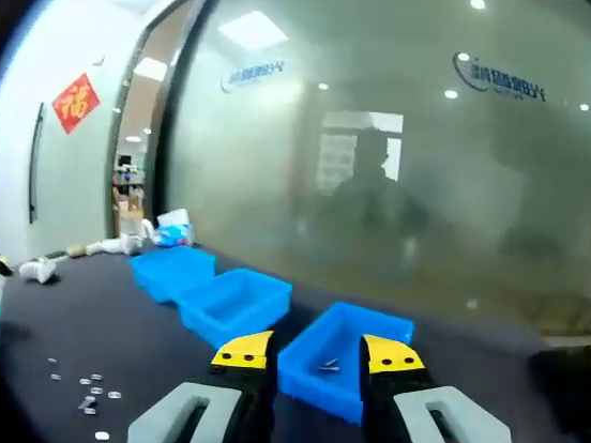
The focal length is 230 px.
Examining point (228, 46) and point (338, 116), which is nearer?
point (338, 116)

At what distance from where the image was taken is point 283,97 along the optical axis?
0.505 meters

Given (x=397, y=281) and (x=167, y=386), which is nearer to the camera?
(x=167, y=386)

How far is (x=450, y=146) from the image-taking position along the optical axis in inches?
13.42

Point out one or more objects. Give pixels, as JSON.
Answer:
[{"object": "frosted glass wall", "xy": [417, 179]}]

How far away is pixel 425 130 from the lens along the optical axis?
1.185 ft

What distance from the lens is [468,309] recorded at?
345 millimetres

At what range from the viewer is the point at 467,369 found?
0.664ft

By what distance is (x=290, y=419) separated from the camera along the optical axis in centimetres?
16.2

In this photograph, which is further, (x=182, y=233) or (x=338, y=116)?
(x=182, y=233)

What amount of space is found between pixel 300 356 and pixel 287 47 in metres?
0.676

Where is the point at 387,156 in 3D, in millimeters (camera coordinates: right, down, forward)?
(177, -129, 407)

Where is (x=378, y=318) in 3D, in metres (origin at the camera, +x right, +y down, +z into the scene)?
(0.115, 0.138, 0.285)

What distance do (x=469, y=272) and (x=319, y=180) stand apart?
373mm

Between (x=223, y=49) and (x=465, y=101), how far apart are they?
75.5cm

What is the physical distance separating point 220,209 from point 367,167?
43.2 cm

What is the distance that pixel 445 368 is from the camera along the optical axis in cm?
21.7

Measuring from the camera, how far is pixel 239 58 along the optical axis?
22.29 inches
